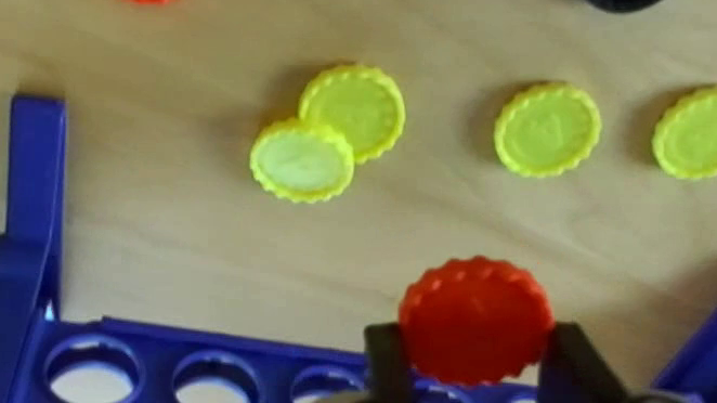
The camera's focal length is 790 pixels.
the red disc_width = 1.2 inches
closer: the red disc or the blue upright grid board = the red disc
